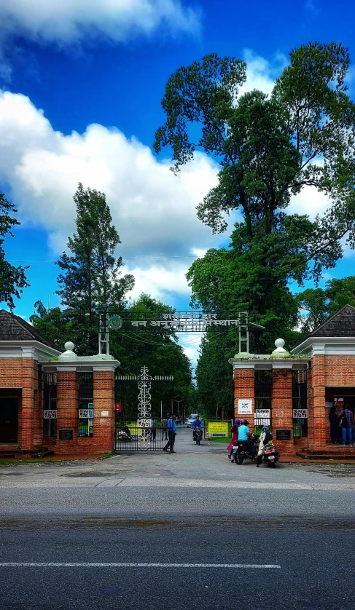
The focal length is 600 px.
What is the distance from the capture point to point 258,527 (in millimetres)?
8555

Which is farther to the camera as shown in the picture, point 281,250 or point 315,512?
point 281,250

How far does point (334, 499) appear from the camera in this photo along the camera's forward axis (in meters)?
11.6

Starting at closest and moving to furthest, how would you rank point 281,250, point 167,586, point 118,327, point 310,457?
1. point 167,586
2. point 310,457
3. point 118,327
4. point 281,250

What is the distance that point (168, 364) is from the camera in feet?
198

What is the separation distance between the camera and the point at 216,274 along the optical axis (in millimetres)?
51250

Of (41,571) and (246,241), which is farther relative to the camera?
(246,241)

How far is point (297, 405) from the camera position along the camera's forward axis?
2547 centimetres

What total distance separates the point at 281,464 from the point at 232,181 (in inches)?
741

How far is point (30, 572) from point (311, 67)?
33.1 meters

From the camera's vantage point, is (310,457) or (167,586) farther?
(310,457)

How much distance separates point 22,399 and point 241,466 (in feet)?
30.8

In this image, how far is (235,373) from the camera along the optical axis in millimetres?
24719

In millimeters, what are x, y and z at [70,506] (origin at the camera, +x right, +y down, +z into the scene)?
(-1894, 3563, 10641)

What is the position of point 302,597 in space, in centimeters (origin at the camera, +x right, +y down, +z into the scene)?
(114, 266, 547)

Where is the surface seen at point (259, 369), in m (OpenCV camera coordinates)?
(3.39, 2.68, 24.98)

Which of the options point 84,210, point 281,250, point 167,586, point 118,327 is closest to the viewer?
point 167,586

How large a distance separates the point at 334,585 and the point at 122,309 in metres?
41.9

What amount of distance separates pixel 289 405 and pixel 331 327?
3.61 metres

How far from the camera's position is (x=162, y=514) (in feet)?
32.1

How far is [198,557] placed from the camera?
6.77m

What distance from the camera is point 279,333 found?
34.8 meters

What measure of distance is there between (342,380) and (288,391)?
7.69ft
